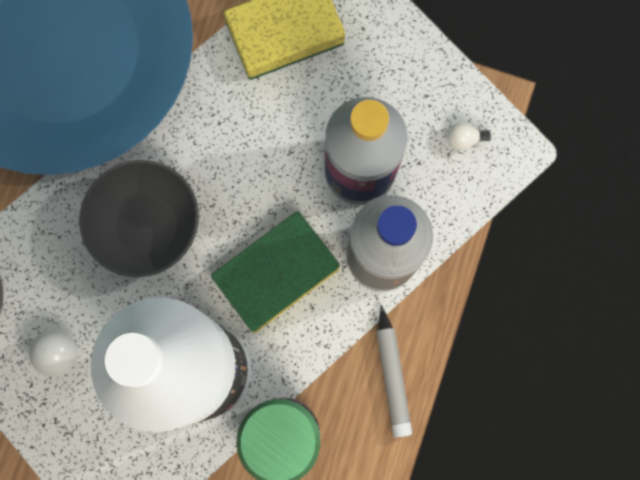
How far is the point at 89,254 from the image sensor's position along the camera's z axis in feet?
2.64

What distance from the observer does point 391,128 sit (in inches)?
27.09

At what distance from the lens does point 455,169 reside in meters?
0.82

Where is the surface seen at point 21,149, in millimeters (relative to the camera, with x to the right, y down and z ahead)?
(-285, -87, 807)

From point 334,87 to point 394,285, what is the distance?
0.699ft

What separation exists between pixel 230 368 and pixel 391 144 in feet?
0.75

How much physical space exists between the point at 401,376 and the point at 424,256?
138mm

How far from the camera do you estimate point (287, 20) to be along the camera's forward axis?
81.7cm

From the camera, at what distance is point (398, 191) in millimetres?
816

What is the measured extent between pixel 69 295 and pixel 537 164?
0.47 metres

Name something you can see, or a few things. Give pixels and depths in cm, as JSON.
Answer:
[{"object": "can", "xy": [279, 440], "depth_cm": 65.6}]

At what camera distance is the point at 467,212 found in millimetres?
813

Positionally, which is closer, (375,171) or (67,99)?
(375,171)

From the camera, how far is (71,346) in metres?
0.76

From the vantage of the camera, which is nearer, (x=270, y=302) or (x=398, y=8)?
(x=270, y=302)

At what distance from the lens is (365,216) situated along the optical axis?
0.69m

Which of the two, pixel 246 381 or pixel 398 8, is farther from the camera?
pixel 398 8

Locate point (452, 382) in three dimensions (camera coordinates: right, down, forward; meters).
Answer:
(0.247, 0.265, 1.570)
